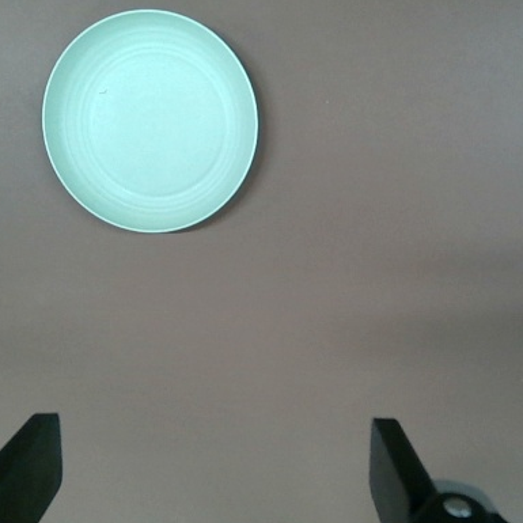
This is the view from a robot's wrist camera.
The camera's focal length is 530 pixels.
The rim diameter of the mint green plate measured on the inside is 8.1 in.
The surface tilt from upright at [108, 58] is 77°.
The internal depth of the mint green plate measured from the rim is 0.6 in.
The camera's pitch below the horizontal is 77°.
